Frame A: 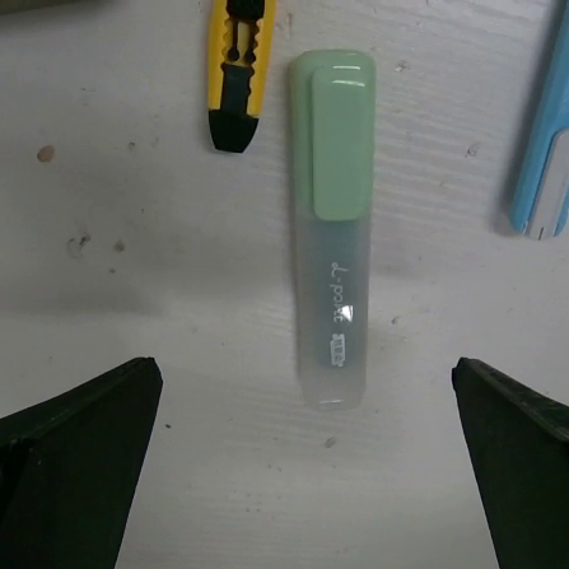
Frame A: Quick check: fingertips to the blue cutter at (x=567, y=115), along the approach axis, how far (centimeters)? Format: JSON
{"value_cm": 5.6}

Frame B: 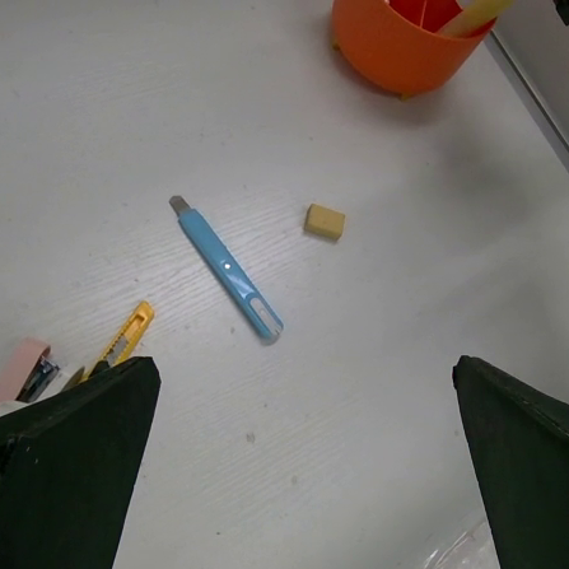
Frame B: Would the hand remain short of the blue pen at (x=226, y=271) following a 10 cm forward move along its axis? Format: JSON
{"value": true}

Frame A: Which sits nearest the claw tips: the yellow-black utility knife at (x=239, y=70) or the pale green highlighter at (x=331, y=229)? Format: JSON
{"value": "pale green highlighter"}

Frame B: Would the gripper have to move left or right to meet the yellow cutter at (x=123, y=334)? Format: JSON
{"value": "left"}

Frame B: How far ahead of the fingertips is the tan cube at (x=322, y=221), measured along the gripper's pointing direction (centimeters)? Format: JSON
{"value_cm": 25.2}

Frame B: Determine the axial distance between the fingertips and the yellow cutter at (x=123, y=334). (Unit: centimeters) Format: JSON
{"value_cm": 13.3}

